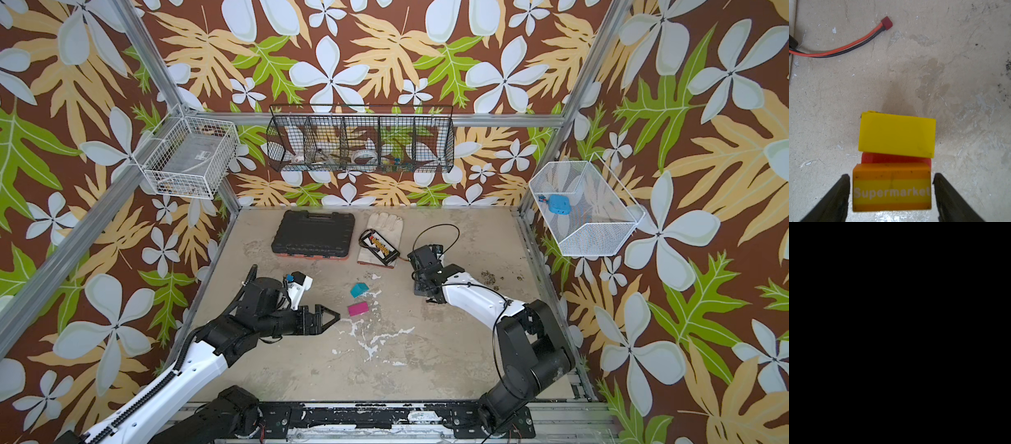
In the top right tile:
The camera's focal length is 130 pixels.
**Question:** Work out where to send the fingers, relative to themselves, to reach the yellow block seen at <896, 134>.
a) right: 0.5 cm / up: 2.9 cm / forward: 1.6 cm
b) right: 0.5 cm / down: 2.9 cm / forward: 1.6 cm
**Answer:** a

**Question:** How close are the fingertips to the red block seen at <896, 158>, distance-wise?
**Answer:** 1.6 cm

